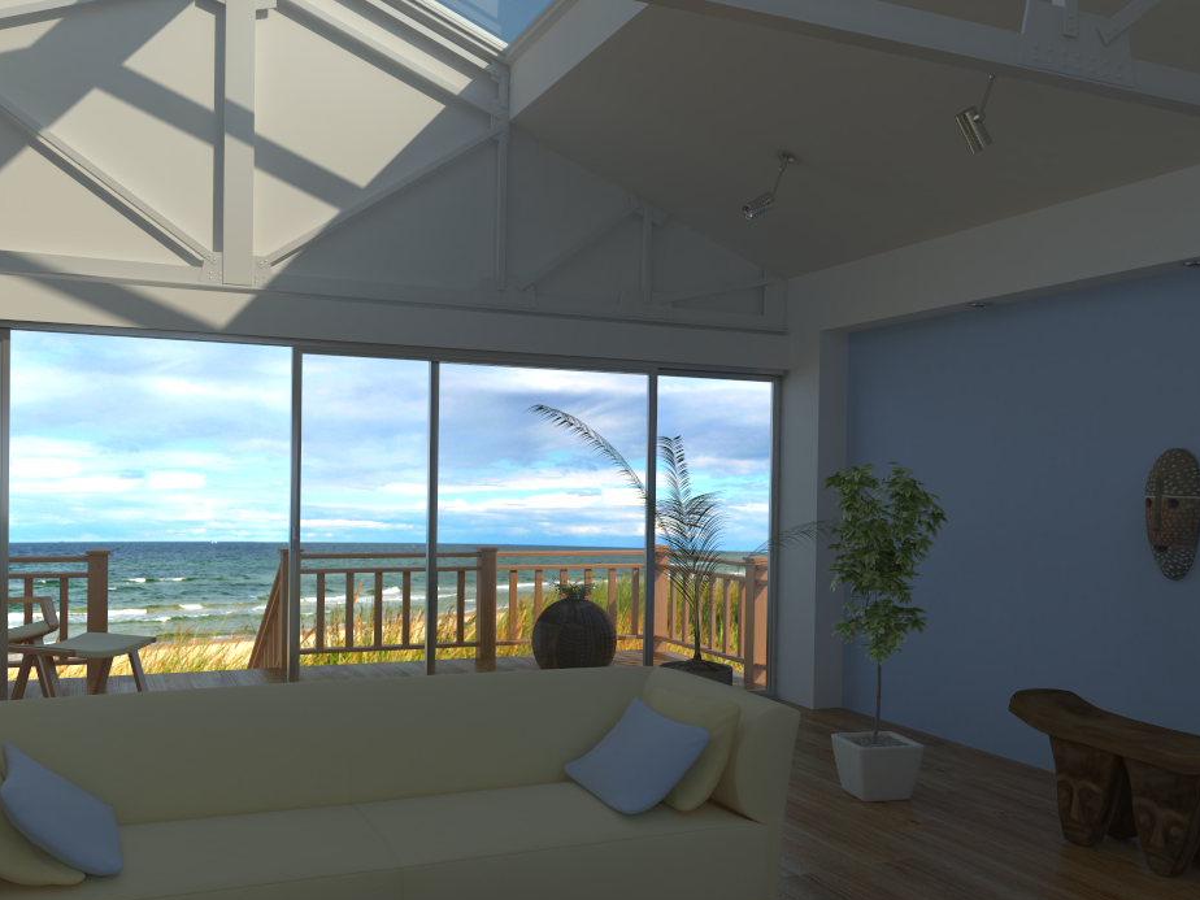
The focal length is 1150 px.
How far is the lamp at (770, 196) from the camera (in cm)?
550.9
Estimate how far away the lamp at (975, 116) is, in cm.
423.9
